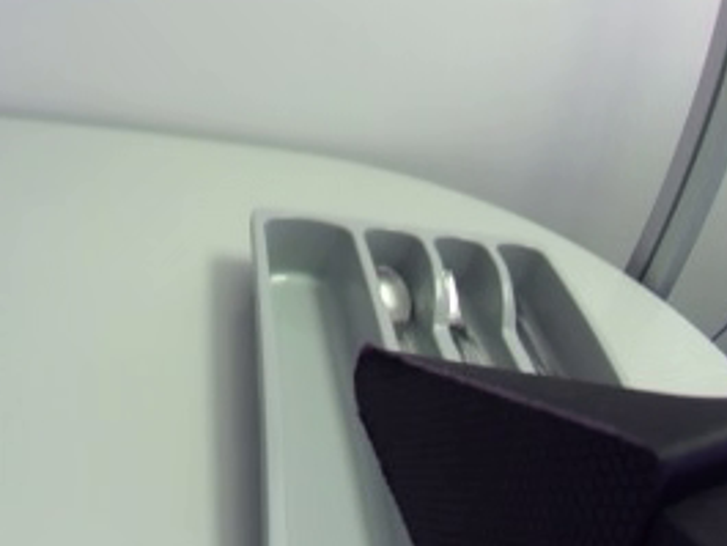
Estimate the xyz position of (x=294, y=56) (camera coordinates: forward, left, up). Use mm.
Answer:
(729, 77, 263)

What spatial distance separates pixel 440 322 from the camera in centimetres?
49.5

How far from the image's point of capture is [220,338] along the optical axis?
453 mm

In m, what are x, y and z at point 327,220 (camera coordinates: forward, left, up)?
(0.519, 0.030, 0.043)

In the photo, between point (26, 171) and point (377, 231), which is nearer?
point (377, 231)

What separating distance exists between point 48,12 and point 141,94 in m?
0.16

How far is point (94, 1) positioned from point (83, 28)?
0.123 feet

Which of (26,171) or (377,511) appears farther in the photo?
(26,171)

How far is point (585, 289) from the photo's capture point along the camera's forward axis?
2.178 feet

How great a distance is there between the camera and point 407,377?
9.4 centimetres

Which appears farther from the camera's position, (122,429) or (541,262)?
(541,262)

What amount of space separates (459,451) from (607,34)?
0.87 m

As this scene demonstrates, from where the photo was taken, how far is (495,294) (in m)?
0.53

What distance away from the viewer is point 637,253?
0.74 meters

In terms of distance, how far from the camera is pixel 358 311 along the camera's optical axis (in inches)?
18.67

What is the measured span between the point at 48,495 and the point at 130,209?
33.0 centimetres

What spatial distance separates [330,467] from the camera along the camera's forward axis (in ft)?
1.25
